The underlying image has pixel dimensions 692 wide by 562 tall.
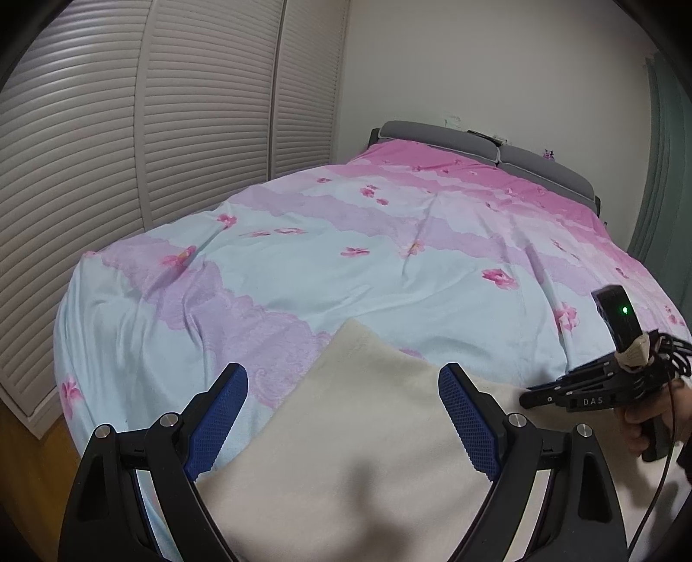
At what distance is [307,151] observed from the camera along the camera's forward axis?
1.825 meters

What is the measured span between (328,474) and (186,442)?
5.12 inches

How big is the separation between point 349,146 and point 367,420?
2.398 metres

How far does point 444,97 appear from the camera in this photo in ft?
5.220

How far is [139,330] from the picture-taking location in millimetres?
225

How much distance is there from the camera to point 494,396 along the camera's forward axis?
224 mm

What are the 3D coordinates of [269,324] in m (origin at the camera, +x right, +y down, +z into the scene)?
(-0.084, 0.035, 0.300)

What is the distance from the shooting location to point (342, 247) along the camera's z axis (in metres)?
0.455

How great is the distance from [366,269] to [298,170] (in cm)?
170.7

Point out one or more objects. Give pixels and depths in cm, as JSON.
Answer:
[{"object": "grey headboard", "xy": [476, 145], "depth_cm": 150.5}, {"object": "cream fleece pants", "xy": [359, 437], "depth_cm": 18.4}]

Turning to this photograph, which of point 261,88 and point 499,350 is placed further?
point 261,88

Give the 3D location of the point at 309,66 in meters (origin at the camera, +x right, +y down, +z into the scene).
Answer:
(-0.236, -1.634, 1.385)

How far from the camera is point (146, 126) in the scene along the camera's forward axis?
65.2cm

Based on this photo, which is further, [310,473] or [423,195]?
[423,195]

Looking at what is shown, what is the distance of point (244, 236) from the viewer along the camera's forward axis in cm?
44.1

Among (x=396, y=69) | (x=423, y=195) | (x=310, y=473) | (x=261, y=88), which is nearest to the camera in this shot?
(x=310, y=473)

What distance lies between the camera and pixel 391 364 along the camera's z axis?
248 mm

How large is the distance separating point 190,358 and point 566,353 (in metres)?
0.460
